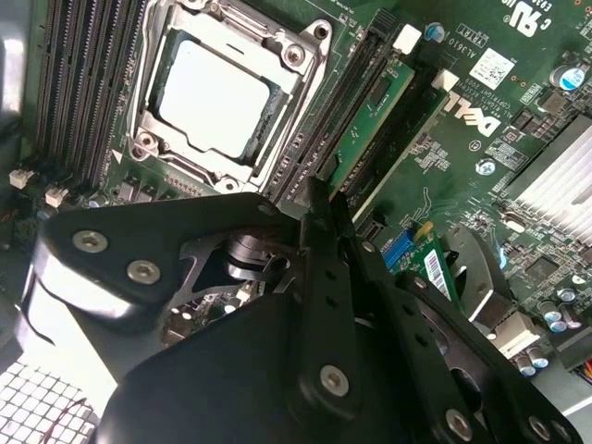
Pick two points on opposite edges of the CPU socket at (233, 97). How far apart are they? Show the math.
Real span ≈ 7.8 cm
Edge pixels: (138, 76), (305, 113)
Span in the image = √((305 - 138)² + (113 - 76)²) = 171 px
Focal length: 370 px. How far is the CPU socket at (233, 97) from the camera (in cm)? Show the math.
Depth = focal length × real span / span in the image = 370 × 7.8 / 171 = 16.9 cm
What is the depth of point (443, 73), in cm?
13.2
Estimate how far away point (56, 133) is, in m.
0.191
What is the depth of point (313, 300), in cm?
8.4
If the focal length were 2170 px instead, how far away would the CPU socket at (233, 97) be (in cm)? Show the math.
Depth = focal length × real span / span in the image = 2170 × 7.8 / 171 = 99.0 cm
